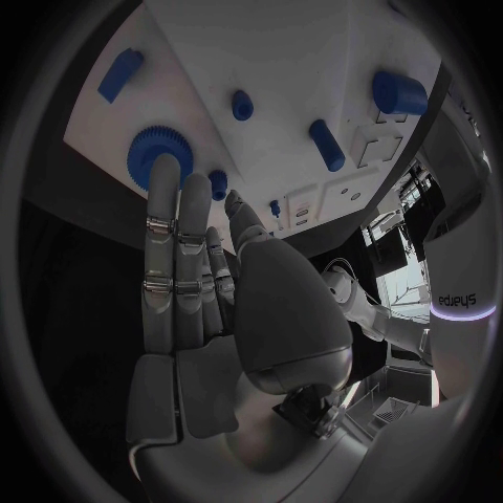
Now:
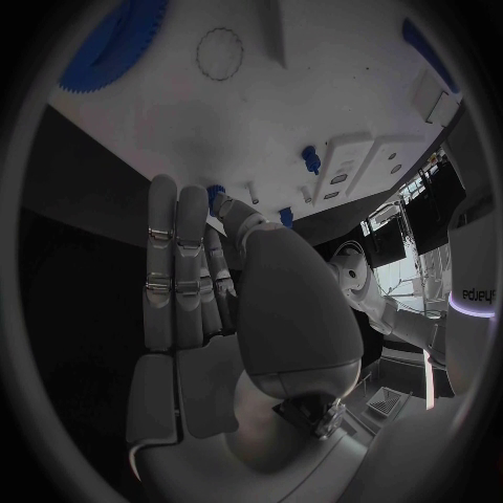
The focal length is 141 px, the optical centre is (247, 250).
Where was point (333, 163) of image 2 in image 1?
[292, 207]
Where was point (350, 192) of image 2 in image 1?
[318, 218]
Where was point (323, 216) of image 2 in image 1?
[305, 235]
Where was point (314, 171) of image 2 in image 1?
[276, 215]
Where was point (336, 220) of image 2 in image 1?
[321, 236]
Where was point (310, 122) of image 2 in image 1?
[269, 191]
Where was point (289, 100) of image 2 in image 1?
[253, 186]
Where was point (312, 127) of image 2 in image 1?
[271, 192]
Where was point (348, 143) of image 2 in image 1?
[298, 195]
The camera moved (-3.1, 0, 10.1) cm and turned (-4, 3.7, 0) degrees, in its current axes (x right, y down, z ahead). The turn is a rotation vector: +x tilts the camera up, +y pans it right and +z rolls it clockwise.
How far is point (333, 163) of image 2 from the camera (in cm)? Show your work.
Match in image 1: (292, 207)
Lens distortion: too large to triangulate
Depth ≈ 12.3 cm
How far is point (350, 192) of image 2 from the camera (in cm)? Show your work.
Match in image 1: (318, 218)
Lens distortion: too large to triangulate
Depth ≈ 18.4 cm
